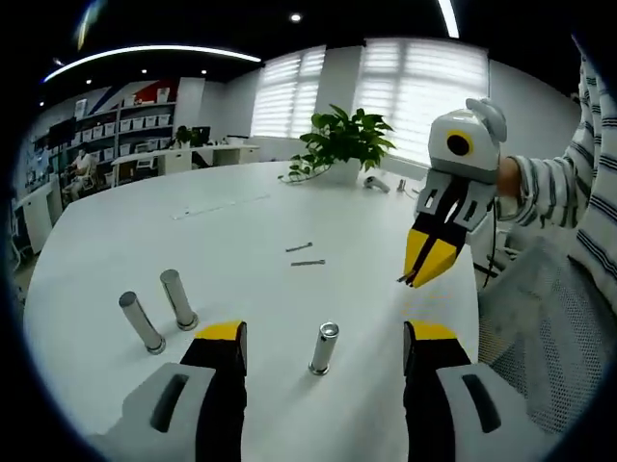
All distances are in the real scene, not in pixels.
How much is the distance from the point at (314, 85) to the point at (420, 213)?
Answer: ~133.8 inches.
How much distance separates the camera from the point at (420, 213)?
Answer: ~7.1 inches.
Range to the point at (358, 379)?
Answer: ~5.8 inches.
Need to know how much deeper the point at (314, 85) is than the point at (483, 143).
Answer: ~97.9 inches.
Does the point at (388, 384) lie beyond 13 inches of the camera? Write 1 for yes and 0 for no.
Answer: 0
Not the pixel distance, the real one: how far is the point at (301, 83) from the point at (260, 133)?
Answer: ~52.5 inches.
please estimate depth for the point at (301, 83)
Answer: ~108.1 inches.
